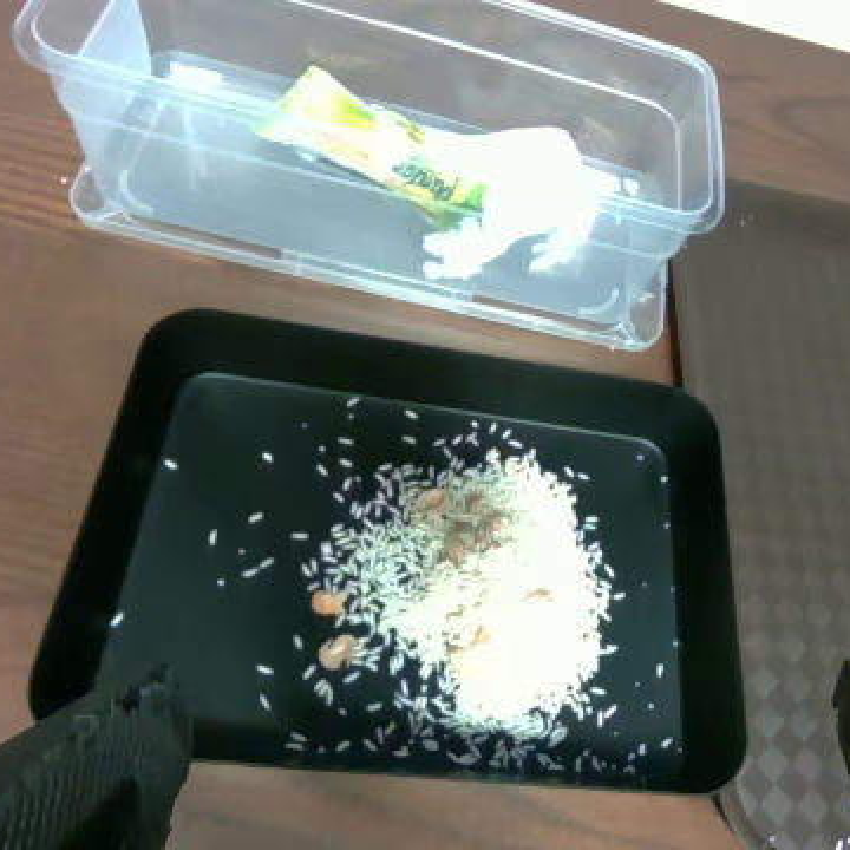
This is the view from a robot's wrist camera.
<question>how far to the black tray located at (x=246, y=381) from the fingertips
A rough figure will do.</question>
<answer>31 centimetres</answer>
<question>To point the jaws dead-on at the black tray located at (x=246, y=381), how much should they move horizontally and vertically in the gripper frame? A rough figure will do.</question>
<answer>13 centimetres to the left, 7 centimetres down</answer>
